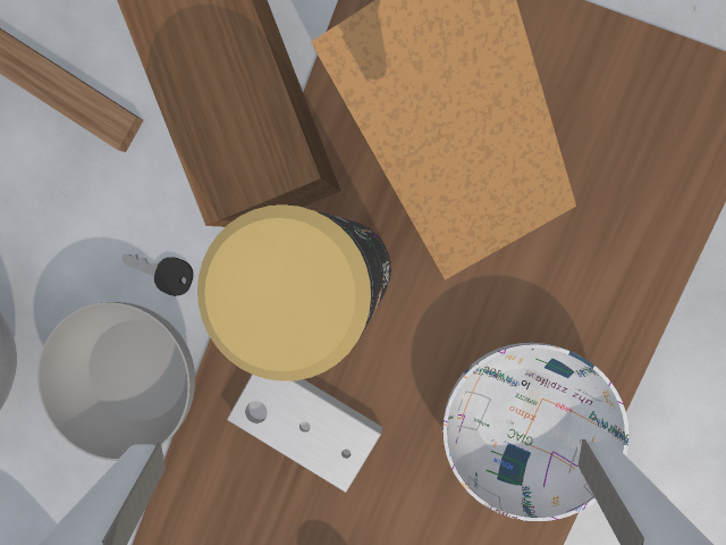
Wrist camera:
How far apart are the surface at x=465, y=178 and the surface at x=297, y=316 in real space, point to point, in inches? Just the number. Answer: 5.1
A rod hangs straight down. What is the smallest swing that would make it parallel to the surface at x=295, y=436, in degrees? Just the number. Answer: 89
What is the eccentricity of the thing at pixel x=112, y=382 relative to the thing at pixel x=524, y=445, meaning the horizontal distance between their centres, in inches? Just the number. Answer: 8.5
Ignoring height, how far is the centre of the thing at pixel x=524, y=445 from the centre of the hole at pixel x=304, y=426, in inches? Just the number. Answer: 4.6
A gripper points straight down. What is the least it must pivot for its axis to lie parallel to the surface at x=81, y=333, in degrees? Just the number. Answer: 35
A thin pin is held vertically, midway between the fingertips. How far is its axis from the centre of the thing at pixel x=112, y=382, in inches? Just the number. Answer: 5.9
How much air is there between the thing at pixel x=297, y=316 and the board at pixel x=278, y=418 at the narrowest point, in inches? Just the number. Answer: 1.5
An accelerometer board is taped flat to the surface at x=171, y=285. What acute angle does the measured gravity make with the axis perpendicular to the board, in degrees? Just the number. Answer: 0
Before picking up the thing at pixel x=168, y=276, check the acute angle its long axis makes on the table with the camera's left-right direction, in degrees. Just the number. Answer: 21
